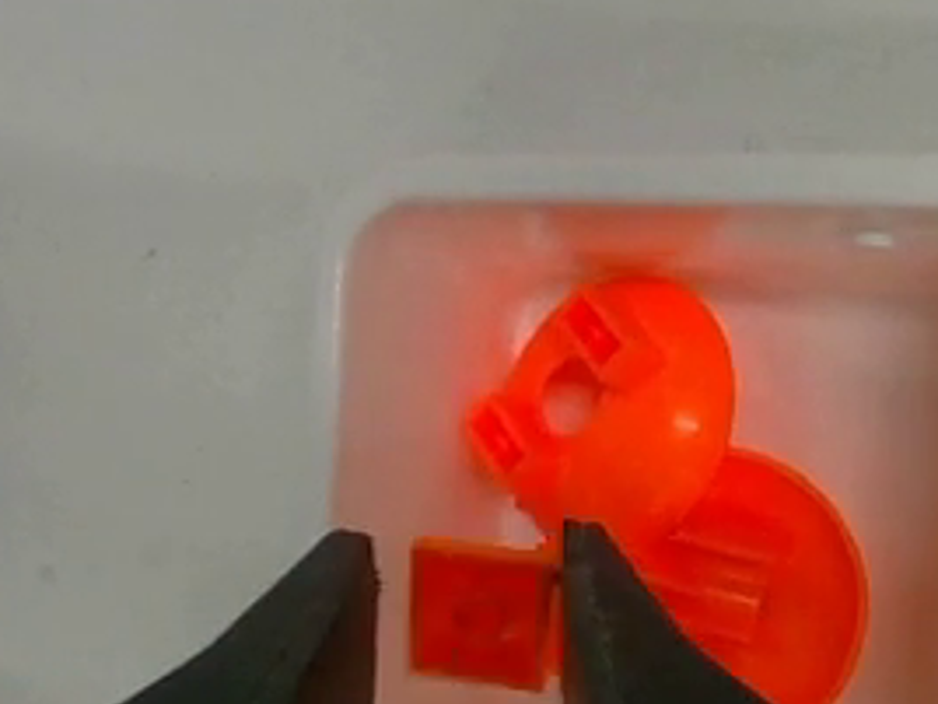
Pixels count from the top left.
Please report the distance between the lens and the orange round lego seen at (603, 429). [millimetres] -> 217mm
Edge to edge, how wide is the orange round lego seen at (603, 429) (millimetres)? -> 42mm
